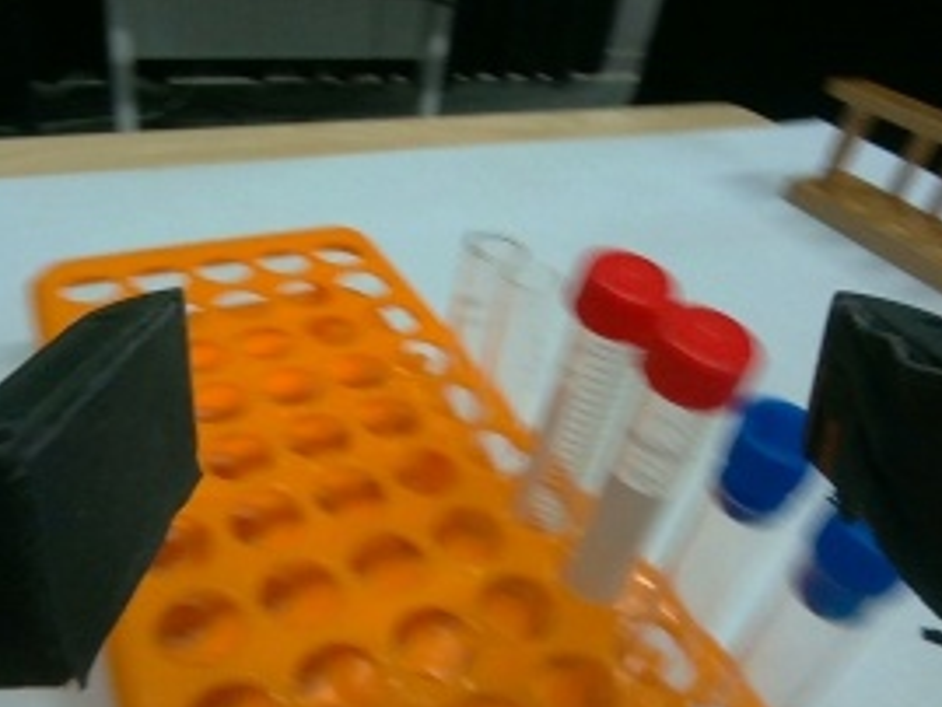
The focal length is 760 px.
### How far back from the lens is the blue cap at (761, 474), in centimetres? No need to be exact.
13 centimetres

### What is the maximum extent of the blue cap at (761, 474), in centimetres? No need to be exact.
2 centimetres

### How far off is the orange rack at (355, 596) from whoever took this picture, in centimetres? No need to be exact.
17 centimetres

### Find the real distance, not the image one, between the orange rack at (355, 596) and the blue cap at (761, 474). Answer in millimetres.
93 millimetres

